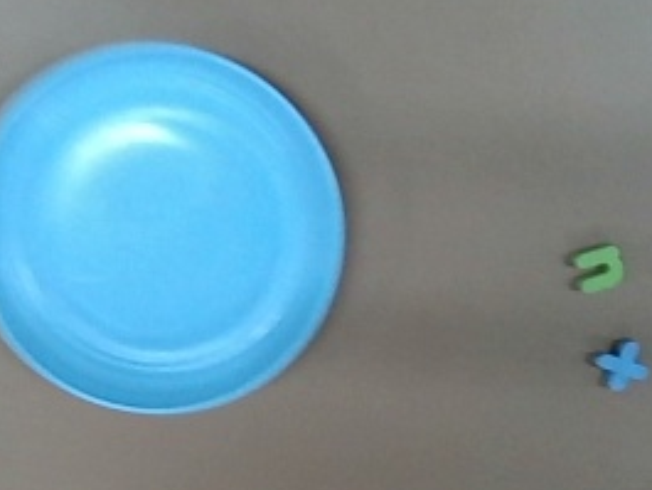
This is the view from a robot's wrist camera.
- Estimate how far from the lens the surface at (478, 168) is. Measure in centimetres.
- 54 cm
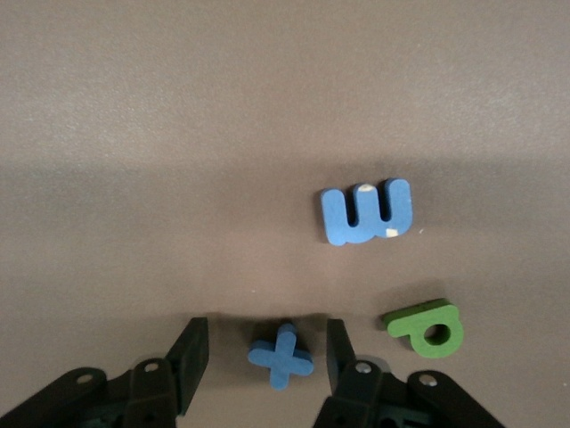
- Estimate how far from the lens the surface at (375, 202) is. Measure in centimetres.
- 14 cm
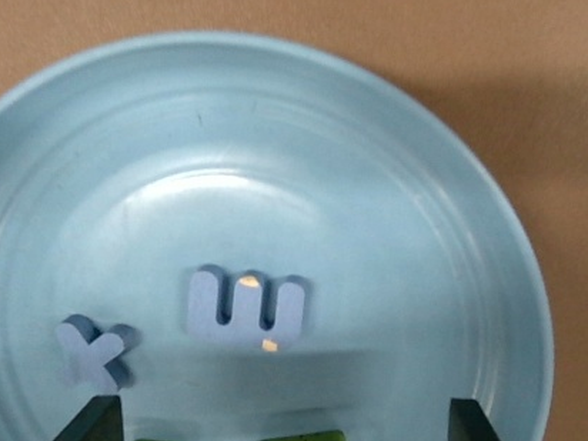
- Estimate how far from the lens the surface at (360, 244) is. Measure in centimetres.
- 17 cm
